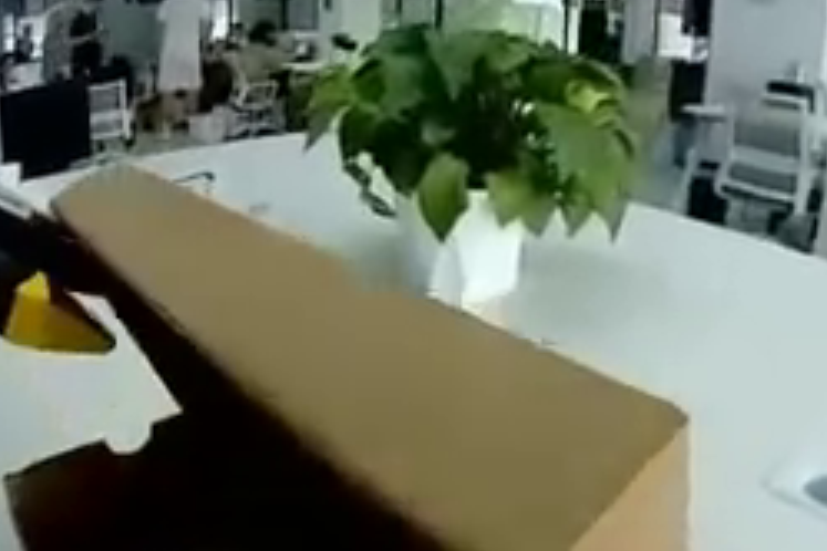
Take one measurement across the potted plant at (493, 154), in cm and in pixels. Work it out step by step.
Real span ≈ 23.6 cm
Opposite edges: (412, 29), (542, 230)
Apparent span = √((542 − 412)² + (230 − 29)²) = 239 px
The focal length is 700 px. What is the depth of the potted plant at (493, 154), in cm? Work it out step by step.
Depth = focal length × real span ÷ apparent span = 700 × 23.6 ÷ 239 = 69.1 cm
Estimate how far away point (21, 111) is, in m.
2.23
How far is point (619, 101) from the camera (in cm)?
68.0
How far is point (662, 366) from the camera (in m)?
0.63
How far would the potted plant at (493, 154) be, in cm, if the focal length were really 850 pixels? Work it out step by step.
Depth = focal length × real span ÷ apparent span = 850 × 23.6 ÷ 239 = 83.9 cm
